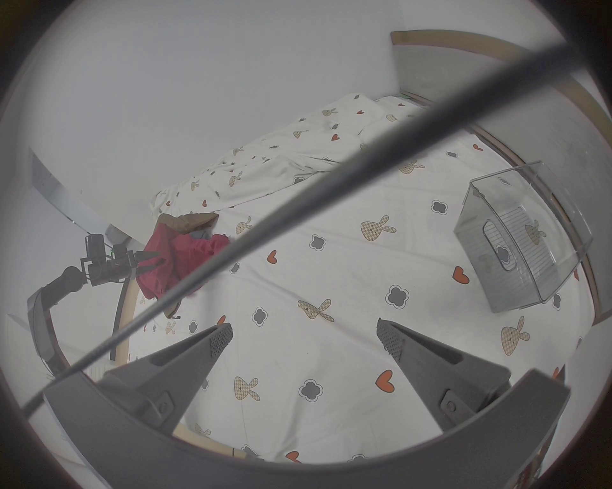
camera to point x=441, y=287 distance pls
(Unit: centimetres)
26.9 centimetres
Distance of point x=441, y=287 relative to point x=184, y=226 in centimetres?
84.4 centimetres
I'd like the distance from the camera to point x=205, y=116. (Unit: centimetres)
75.0 centimetres
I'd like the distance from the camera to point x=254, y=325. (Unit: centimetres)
38.7 centimetres
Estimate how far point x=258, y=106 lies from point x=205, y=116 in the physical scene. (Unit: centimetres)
33.7 centimetres
